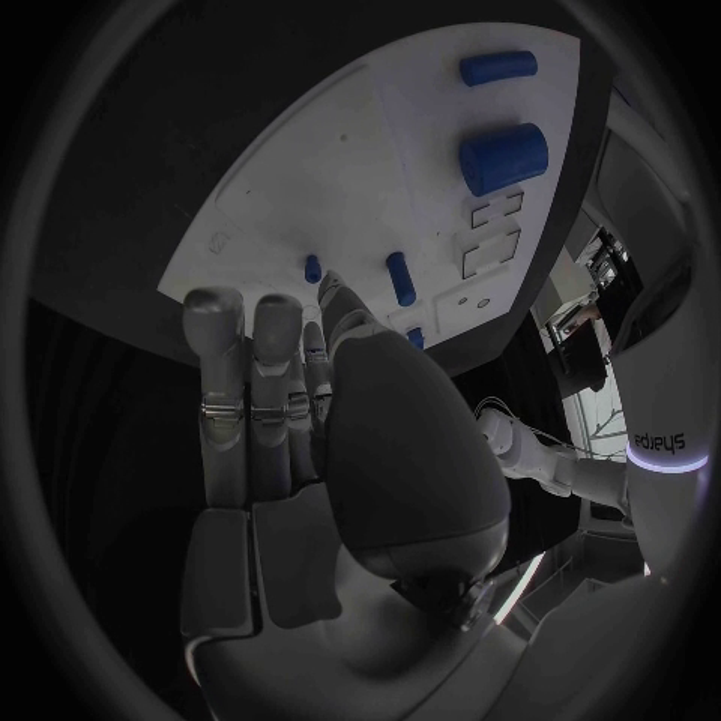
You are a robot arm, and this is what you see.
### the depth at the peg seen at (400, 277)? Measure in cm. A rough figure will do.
15

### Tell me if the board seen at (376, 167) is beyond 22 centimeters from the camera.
No.

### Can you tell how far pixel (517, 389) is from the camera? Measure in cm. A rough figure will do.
116

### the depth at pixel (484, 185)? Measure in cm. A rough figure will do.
9

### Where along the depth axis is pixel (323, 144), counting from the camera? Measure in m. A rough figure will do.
0.08

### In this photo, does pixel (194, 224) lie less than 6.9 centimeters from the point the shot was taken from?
No.

